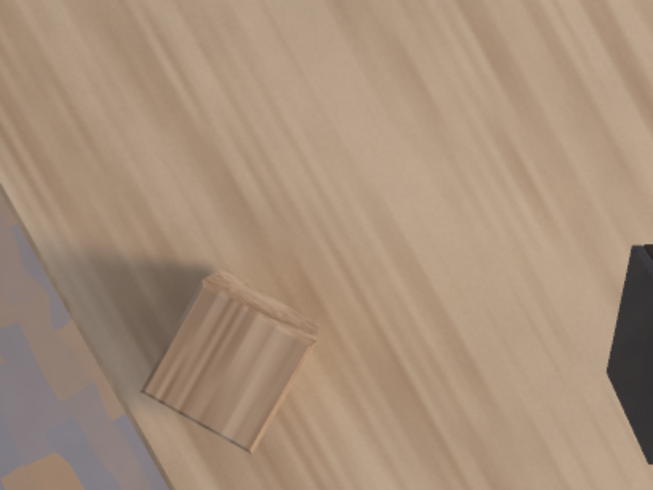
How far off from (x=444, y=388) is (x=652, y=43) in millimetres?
87

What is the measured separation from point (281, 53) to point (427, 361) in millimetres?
74

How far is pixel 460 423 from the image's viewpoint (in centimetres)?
17.8

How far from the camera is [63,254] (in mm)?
178

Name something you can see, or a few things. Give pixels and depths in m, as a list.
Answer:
- cube [232, 359]: 0.153 m

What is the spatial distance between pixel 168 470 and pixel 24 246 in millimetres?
910

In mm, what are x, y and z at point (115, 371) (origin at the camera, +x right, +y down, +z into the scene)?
(-47, 28, 179)

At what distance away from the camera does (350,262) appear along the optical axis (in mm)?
177

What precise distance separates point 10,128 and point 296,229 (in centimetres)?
6.6

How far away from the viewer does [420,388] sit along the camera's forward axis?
17.8cm

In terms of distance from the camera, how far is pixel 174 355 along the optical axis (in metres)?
0.15

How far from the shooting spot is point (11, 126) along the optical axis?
0.579 feet

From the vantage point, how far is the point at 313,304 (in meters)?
0.18

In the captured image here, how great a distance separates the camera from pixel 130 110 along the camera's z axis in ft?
0.58

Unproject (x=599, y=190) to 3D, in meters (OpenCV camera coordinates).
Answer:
(0.059, -0.012, 0.174)
